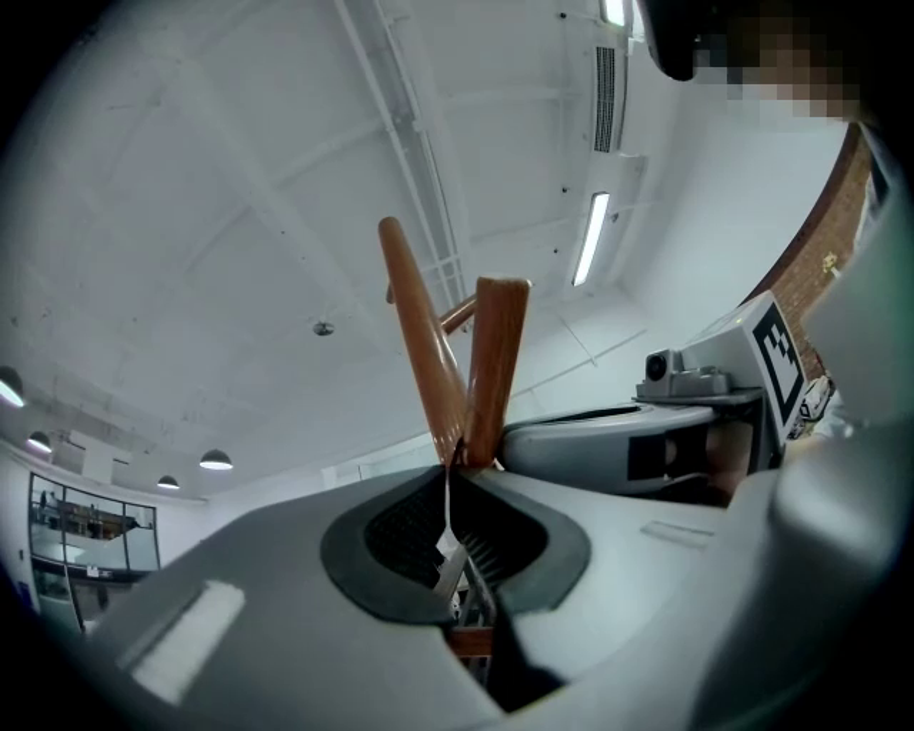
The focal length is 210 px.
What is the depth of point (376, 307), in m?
2.685
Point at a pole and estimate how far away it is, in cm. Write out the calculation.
Position in the image: (493, 373)
Endpoints: (470, 371), (512, 375)
Size in the image = sqrt((512 - 470)**2 + (375 - 371)**2) = 42 px
Actual size ~ 2.1 cm
Distance from the camera = focal length * actual size / size in the image = 210 * 2.1 / 42 = 10.5 cm
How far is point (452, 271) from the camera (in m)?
2.431
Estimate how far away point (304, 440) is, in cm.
310.5
